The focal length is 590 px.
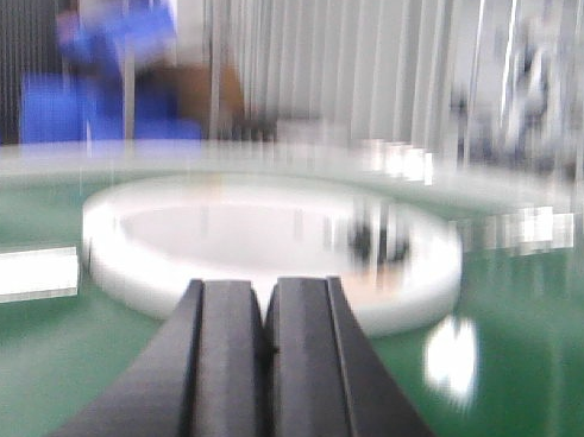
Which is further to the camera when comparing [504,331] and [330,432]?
[504,331]

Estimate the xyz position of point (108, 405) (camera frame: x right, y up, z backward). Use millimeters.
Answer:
(-26, -26, -85)

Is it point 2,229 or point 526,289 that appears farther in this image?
point 2,229

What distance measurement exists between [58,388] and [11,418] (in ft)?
0.161

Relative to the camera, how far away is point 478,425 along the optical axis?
496 millimetres

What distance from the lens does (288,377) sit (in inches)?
3.76

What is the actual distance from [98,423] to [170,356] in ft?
0.059

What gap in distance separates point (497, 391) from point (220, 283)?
0.494 meters

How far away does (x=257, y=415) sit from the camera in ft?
0.291

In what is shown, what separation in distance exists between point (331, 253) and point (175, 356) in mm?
1090

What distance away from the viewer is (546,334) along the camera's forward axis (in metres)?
0.677

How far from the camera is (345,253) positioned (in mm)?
1155

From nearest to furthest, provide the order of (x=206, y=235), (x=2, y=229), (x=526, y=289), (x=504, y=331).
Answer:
(x=504, y=331) < (x=526, y=289) < (x=2, y=229) < (x=206, y=235)

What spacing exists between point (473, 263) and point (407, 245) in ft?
0.393

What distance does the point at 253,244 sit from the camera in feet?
4.081

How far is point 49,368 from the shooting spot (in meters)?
0.529

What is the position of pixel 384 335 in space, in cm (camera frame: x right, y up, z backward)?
(9.9, -12.5, -65.0)

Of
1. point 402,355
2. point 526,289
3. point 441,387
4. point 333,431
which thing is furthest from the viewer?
point 526,289

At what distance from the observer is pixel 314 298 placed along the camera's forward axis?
0.381 feet

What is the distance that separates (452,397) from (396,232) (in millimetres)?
511

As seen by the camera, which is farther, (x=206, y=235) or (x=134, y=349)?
(x=206, y=235)

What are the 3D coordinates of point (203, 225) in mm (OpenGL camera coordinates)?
(-181, -14, -1205)

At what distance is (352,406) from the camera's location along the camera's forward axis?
9.0cm
